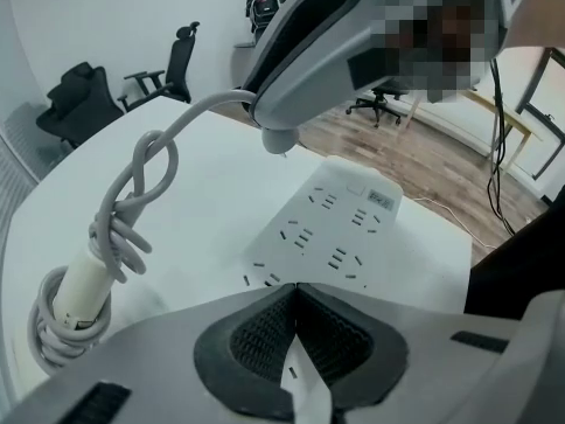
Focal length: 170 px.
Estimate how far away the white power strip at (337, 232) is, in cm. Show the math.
Actual span ≈ 9.6 cm
Endpoints: (272, 217), (391, 245)
Span in the image = √((391 - 272)² + (245 - 217)²) = 122 px
Distance from the camera = focal length × actual span / span in the image = 170 × 9.6 / 122 = 13.4 cm
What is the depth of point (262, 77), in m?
0.091
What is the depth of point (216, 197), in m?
0.195
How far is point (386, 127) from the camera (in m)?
1.860
